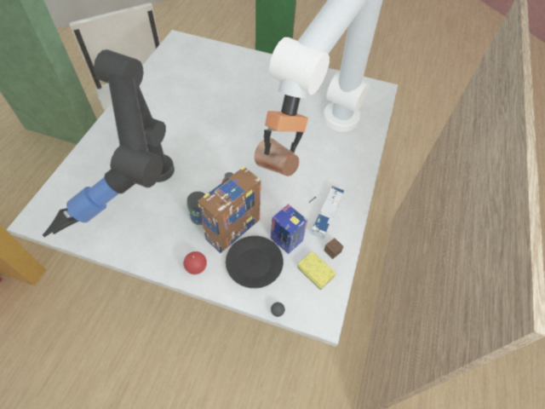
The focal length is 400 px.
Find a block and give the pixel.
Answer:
[333,248]

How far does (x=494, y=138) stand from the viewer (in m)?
1.091

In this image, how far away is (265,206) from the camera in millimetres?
1284

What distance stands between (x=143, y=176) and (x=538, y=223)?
808mm

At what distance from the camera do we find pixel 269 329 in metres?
1.998

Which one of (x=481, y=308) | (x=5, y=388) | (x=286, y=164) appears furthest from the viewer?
(x=5, y=388)

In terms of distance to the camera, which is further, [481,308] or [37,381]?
[37,381]

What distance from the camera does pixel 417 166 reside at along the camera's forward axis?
2.635 m

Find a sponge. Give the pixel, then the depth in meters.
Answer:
[316,270], 1.133 meters

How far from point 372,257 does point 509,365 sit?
32.63 inches

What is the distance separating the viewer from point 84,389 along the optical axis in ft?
5.939

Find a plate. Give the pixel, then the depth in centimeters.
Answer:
(254,262), 116.9 centimeters

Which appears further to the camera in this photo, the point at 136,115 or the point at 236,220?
the point at 236,220

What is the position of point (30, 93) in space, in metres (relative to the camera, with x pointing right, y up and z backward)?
(-1.418, 0.651, -2.318)

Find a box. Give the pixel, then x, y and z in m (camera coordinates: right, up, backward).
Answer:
(288, 228), at (0.044, -0.067, -1.096)

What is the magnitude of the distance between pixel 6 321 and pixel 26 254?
357 mm

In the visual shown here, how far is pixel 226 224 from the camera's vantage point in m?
1.092

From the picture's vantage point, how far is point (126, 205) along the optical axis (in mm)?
1263

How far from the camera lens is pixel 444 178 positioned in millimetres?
1490

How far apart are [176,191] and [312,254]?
0.494 meters

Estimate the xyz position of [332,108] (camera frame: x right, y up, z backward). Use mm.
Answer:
(225, 359, -1484)
